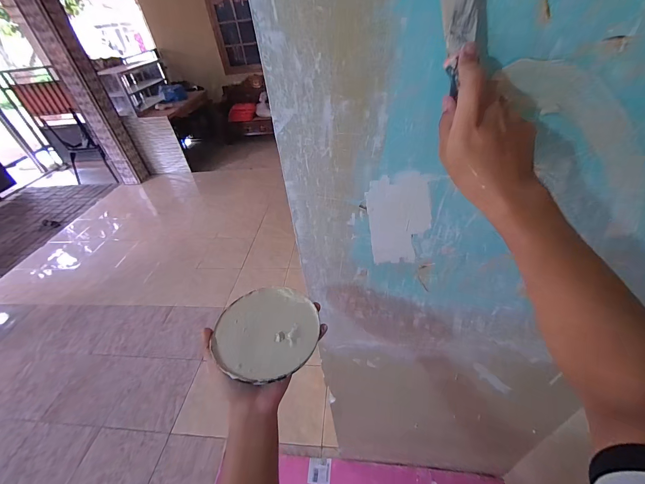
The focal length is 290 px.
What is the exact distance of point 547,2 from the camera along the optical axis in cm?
27.8

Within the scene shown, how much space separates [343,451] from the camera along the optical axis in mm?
1324

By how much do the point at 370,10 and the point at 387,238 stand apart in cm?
30.6

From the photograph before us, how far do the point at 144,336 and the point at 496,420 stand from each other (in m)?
1.995

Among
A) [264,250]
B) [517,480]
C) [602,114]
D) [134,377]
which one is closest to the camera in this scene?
[602,114]

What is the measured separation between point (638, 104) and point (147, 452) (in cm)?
198.0

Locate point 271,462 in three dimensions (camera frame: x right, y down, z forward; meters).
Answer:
(-0.066, 0.283, 0.370)

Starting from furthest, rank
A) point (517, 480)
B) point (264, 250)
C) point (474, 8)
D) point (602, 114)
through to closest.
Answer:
point (264, 250), point (517, 480), point (602, 114), point (474, 8)

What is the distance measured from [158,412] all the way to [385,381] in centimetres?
124.6

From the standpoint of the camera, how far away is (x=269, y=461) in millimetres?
369

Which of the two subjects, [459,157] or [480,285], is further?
[480,285]

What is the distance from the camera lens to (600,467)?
24.8cm

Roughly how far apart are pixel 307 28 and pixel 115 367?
211.8 centimetres

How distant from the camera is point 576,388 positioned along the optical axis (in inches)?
10.99

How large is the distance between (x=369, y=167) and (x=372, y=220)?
9.3cm

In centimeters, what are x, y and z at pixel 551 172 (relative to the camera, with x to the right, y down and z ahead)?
(30.2, -9.2, 38.1)

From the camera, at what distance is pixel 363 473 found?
1.274 meters

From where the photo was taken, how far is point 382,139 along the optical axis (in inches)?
14.92

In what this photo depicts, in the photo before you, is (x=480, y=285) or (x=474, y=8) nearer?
(x=474, y=8)

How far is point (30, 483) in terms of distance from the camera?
132.8cm

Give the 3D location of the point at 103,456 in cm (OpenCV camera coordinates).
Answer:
(-103.9, 101.8, 136.9)

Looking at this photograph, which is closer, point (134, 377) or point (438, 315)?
point (438, 315)

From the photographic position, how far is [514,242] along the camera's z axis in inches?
11.50
